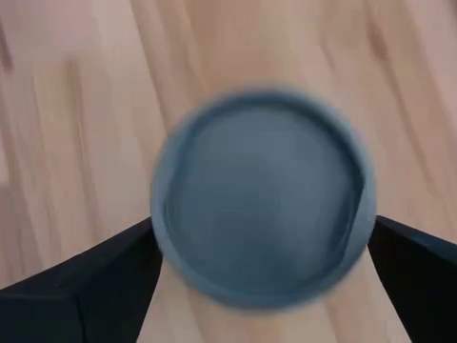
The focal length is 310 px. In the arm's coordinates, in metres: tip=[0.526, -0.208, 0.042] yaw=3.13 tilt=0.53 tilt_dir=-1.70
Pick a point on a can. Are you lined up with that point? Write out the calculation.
Can: at (263, 194)
Going straight down, the gripper lands at: (271, 225)
Offset right in the image ≈ -0.005 m
Offset up in the image ≈ 0.009 m
Image right, in the arm's axes = (cos(yaw), sin(yaw)) = (cos(3.13), sin(3.13)) = (-1.000, 0.012)
Image up, in the arm's axes = (-sin(yaw), cos(yaw)) = (-0.012, -1.000)
Move = offset right * image right + offset up * image up = -0.005 * (-1.000, 0.012) + 0.009 * (-0.012, -1.000) = (0.005, -0.009) m
Goal = tip + move = (0.526, -0.208) + (0.005, -0.009) = (0.531, -0.217) m
Length of the move = sqrt(0.005^2 + (-0.009)^2) = 0.010 m
Lined up (within 0.02 m)? 0.010 < 0.02, so yes
